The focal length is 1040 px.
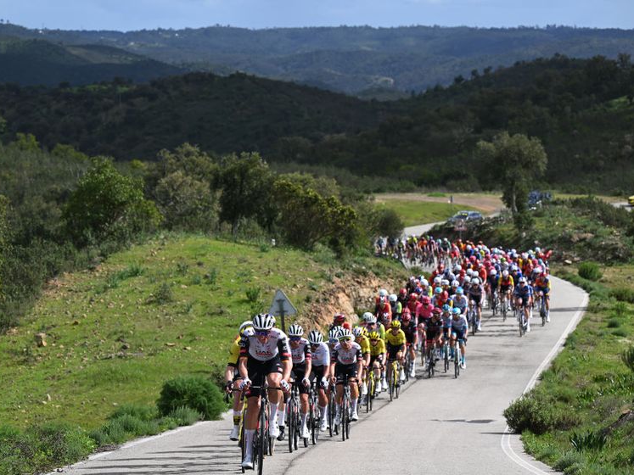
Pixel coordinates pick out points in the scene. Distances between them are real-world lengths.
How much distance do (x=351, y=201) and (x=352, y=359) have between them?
56.6 metres

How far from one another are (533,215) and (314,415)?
2363 inches

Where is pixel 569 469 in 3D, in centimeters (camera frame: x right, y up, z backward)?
(328, -302, -1356)

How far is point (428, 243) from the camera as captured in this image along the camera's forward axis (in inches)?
2259

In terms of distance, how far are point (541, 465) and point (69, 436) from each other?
7216 mm

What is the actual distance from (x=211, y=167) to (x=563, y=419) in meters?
57.8

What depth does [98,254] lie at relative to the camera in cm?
3849

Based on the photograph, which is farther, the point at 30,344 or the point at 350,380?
the point at 30,344

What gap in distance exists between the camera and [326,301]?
36692 millimetres

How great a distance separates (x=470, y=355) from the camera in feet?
99.1

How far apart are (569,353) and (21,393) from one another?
587 inches

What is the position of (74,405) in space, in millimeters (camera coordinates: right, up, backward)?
(-5667, -3933, -24218)

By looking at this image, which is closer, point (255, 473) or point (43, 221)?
point (255, 473)

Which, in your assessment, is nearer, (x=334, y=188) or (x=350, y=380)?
(x=350, y=380)

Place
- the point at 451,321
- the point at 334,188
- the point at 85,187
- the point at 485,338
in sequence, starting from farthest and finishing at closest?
1. the point at 334,188
2. the point at 85,187
3. the point at 485,338
4. the point at 451,321

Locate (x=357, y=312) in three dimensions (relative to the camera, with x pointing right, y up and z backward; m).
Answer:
(1.54, -2.85, -39.39)

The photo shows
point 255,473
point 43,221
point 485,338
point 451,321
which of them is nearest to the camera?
point 255,473

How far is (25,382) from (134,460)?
12.9 metres

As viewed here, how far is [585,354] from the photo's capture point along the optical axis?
29.4 metres

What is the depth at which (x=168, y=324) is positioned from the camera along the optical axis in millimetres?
31057

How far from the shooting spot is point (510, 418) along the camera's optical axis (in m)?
18.5

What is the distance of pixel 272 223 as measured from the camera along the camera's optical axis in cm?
5692

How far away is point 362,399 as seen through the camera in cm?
2156
